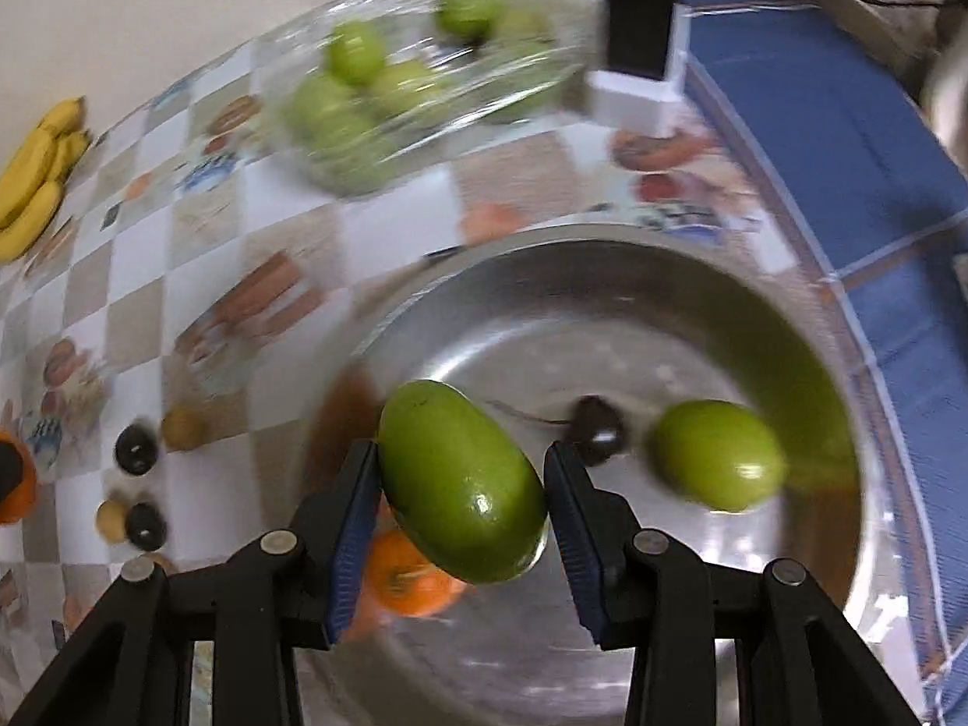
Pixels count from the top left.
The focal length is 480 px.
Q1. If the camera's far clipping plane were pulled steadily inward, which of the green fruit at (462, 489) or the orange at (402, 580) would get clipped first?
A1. The orange

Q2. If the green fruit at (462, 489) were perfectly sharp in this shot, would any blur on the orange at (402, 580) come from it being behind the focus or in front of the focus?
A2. Behind the focus

